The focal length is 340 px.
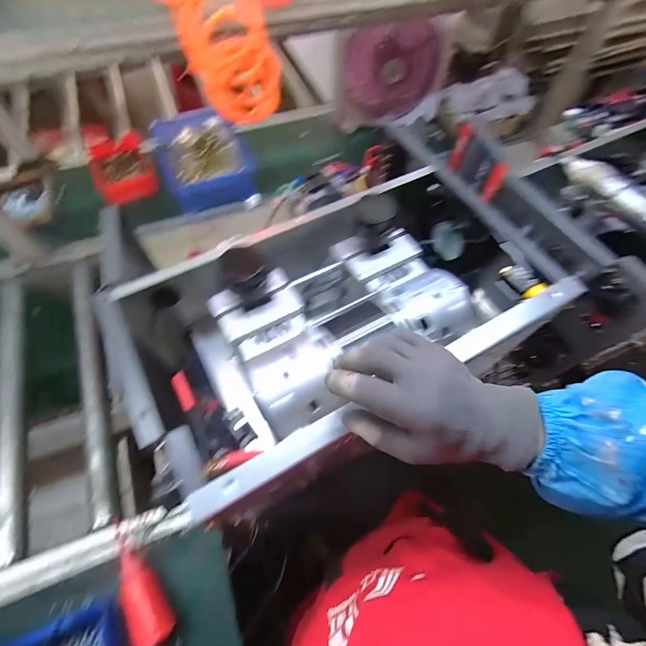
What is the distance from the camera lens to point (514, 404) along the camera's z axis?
0.855 feet

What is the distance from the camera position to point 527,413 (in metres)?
0.258

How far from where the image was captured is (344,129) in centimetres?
107.6

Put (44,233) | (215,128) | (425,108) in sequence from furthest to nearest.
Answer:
(425,108) > (215,128) > (44,233)

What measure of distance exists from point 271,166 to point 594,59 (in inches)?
36.38

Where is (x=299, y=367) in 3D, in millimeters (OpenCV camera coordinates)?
(-26, 49, 381)

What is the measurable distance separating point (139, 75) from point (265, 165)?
1153 mm

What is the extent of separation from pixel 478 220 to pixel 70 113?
1.390 meters

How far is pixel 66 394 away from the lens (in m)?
0.904

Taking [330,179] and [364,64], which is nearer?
[330,179]

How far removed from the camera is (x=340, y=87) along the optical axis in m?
1.017

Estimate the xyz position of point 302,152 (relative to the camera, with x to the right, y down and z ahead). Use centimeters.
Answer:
(-6.6, -54.2, 108.7)

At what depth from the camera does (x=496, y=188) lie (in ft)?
1.856

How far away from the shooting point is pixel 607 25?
0.867 m

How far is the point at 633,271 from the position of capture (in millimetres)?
441

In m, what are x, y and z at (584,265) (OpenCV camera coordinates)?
(0.370, -0.082, 0.483)

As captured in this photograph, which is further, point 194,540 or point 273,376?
point 194,540

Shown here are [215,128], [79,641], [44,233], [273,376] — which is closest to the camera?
[273,376]

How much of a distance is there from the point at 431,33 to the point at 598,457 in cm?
116.8

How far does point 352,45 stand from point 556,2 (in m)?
0.646

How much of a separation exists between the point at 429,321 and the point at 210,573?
1.563 feet

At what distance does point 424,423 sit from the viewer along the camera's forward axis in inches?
9.44

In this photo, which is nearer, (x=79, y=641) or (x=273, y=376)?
(x=273, y=376)
